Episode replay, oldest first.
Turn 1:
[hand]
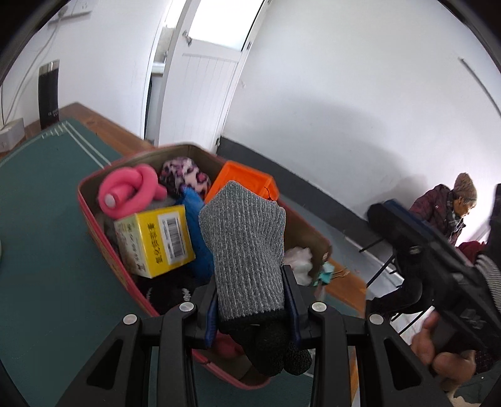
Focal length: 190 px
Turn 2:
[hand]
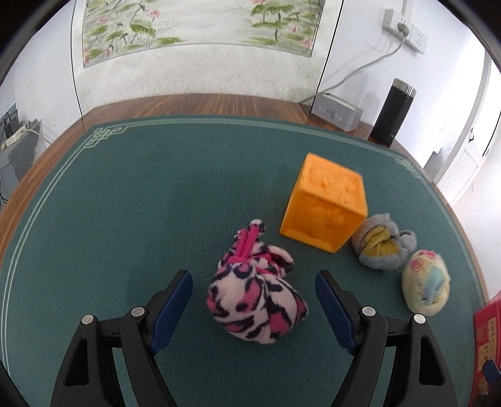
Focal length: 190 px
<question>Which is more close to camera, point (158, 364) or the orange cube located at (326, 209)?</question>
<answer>point (158, 364)</answer>
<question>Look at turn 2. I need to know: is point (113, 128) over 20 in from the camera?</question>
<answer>No.</answer>
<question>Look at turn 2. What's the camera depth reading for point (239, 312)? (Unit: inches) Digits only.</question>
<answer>3.1</answer>
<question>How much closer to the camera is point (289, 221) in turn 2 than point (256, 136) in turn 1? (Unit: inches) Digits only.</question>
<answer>51.9</answer>
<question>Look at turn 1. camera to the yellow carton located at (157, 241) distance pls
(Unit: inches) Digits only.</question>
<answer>4.9</answer>
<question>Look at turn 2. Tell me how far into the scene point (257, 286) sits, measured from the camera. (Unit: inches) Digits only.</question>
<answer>3.4</answer>
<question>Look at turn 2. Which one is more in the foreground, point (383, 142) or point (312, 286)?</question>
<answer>point (312, 286)</answer>
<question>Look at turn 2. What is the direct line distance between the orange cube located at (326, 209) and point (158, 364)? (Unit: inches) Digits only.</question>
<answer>6.0</answer>
